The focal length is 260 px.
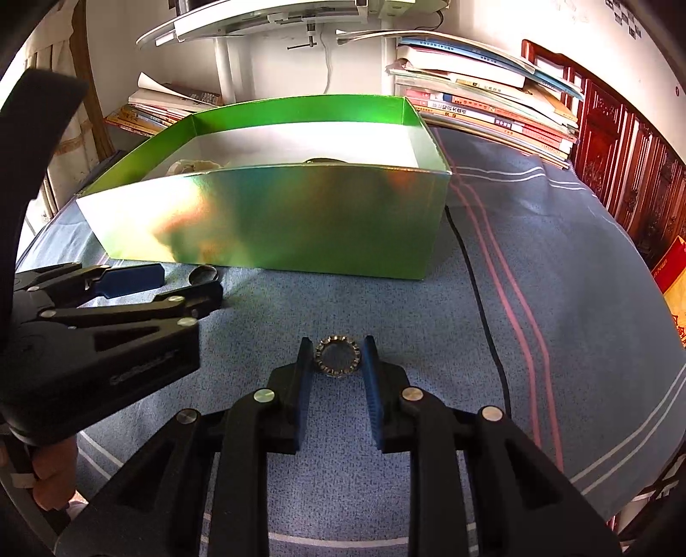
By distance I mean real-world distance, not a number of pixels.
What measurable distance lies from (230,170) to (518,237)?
0.22 meters

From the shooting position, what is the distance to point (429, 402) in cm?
7.3

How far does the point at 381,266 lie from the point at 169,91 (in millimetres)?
548

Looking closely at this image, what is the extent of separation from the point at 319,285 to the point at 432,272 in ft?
0.24

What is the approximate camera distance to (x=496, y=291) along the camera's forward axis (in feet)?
0.49

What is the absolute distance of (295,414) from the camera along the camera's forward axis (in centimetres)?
7.2

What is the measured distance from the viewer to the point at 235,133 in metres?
0.28

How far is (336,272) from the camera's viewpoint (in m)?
0.16

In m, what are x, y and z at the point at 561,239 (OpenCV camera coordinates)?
(0.211, -0.037, 0.184)

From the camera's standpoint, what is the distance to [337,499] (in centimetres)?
8.2

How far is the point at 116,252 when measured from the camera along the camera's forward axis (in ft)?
0.57

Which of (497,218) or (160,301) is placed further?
(497,218)

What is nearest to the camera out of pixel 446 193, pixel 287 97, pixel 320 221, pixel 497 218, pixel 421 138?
pixel 446 193

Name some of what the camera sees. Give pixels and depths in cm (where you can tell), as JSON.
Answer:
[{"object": "toothed ring", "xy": [338, 354]}, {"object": "black cable", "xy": [480, 308]}, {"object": "white lamp post", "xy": [225, 64], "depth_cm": 38.3}]

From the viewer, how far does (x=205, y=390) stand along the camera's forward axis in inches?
4.58

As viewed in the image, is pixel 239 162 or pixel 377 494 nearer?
pixel 377 494

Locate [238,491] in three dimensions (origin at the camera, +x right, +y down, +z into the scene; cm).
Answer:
(-2.2, 4.7, 4.1)

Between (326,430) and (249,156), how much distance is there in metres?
0.32
